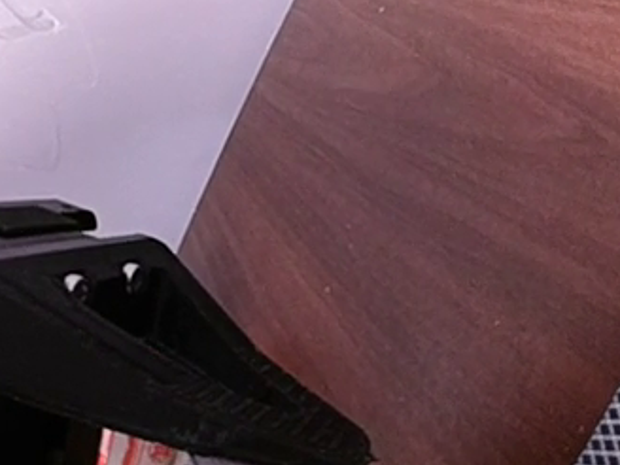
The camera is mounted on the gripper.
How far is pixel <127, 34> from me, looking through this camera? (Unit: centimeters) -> Roughly 41.6 centimeters.
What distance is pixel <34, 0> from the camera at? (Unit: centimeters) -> Close to 38.6 centimeters.
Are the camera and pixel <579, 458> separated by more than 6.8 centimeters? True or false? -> True.
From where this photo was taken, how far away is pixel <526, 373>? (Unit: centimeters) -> Approximately 16.0 centimeters.
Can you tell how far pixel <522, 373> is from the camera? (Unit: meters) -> It's 0.162 meters away.
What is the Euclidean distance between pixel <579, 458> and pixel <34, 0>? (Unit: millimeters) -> I'd say 409 millimeters.
